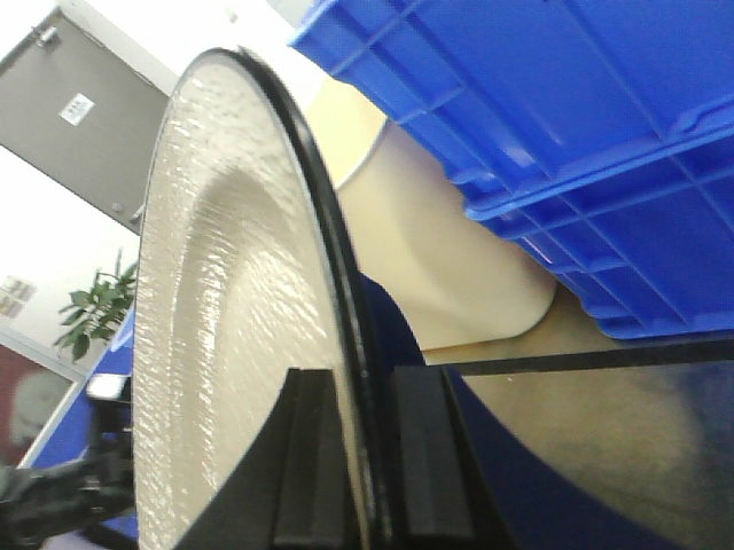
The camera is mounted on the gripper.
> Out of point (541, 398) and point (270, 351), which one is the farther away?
Point (541, 398)
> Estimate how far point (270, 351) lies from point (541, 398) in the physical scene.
0.345 metres
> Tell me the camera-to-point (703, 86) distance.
0.266 metres
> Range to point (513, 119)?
0.330 metres
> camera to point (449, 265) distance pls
0.480 metres
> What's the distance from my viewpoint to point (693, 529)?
0.331 metres
